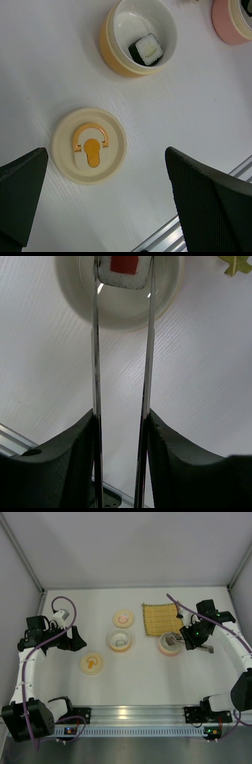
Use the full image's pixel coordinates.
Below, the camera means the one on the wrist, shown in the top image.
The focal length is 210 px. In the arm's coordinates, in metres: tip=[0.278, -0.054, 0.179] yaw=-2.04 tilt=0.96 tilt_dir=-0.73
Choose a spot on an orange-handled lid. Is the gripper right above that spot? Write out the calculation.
Orange-handled lid: at (88, 152)
Where the gripper would land: (68, 143)
Error right in the picture ~ 0.029 m
Error up in the picture ~ -0.013 m
Picture right, in the arm's axes = (cos(yaw), sin(yaw)) = (cos(-2.04), sin(-2.04)) = (-0.452, -0.892)
Picture up, in the arm's axes = (-sin(yaw), cos(yaw)) = (0.892, -0.452)
Move = error right * picture right + error up * picture up = 0.029 * (-0.452, -0.892) + (-0.013) * (0.892, -0.452) = (-0.025, -0.020) m
Goal = tip + move = (0.278, -0.054) + (-0.025, -0.020) = (0.253, -0.074) m
Distance to move = sqrt((-0.025)**2 + (-0.020)**2) = 0.032 m
Lined up (within 0.02 m)? 0.032 >= 0.02, so no
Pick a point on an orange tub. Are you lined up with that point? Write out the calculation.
Orange tub: at (113, 45)
Where the gripper would land: (68, 143)
Error right in the picture ~ 0.055 m
Error up in the picture ~ 0.137 m
Picture right, in the arm's axes = (cos(yaw), sin(yaw)) = (cos(-2.04), sin(-2.04)) = (-0.452, -0.892)
Picture up, in the arm's axes = (-sin(yaw), cos(yaw)) = (0.892, -0.452)
Move = error right * picture right + error up * picture up = 0.055 * (-0.452, -0.892) + 0.137 * (0.892, -0.452) = (0.097, -0.111) m
Goal = tip + move = (0.278, -0.054) + (0.097, -0.111) = (0.375, -0.165) m
Distance to move = sqrt(0.097**2 + (-0.111)**2) = 0.147 m
Lined up (within 0.02 m)? 0.147 >= 0.02, so no
